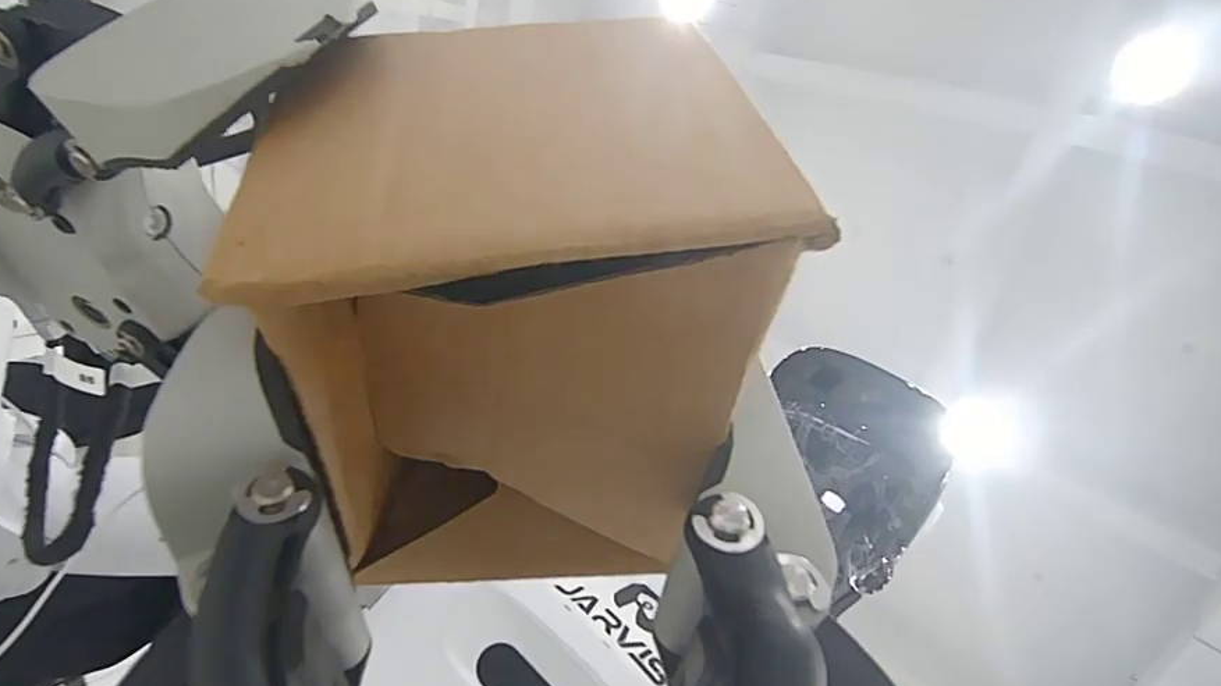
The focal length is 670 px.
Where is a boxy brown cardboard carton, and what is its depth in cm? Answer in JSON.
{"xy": [514, 258], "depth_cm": 8.0}
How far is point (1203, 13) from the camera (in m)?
3.59
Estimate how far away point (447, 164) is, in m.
0.09
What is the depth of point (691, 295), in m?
0.09
